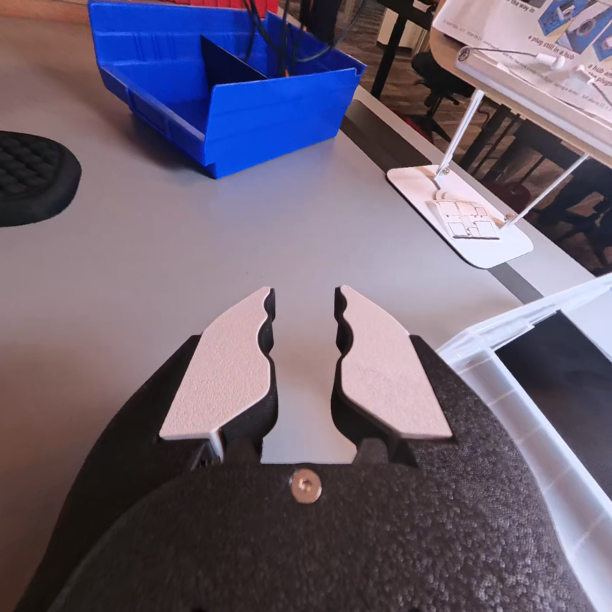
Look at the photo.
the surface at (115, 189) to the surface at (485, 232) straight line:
49 cm.
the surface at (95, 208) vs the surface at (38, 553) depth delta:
13 cm.
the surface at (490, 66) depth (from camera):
28 cm.
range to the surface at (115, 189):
28 cm.
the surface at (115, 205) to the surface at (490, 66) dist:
43 cm.
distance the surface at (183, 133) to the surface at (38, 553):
36 cm.
